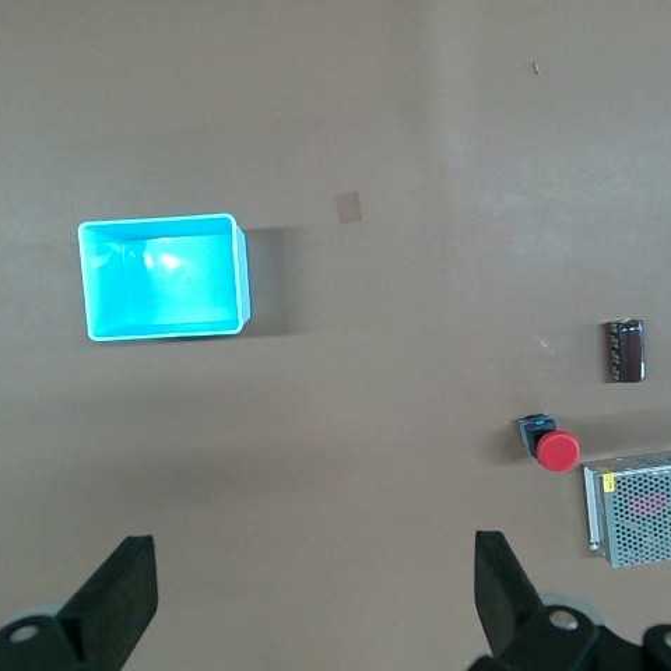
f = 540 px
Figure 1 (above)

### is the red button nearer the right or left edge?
right

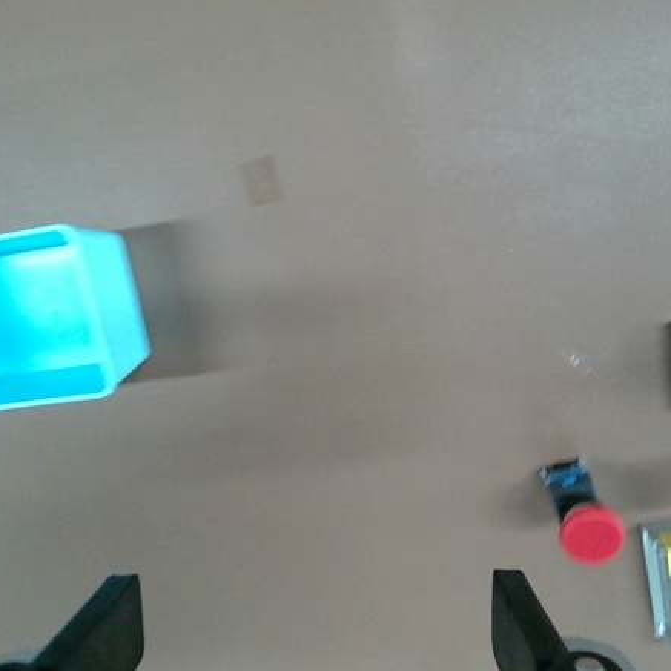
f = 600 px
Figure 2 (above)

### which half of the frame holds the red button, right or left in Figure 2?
right

